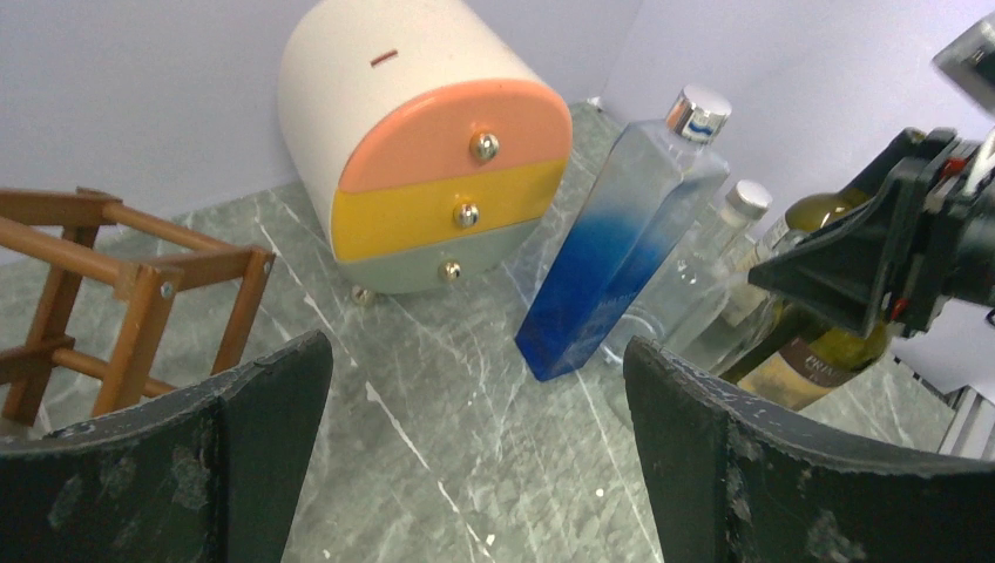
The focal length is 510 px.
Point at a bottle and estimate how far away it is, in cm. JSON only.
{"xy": [661, 176], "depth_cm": 32.8}
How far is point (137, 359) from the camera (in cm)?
23.9
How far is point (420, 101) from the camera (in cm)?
35.1
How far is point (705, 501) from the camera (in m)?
0.093
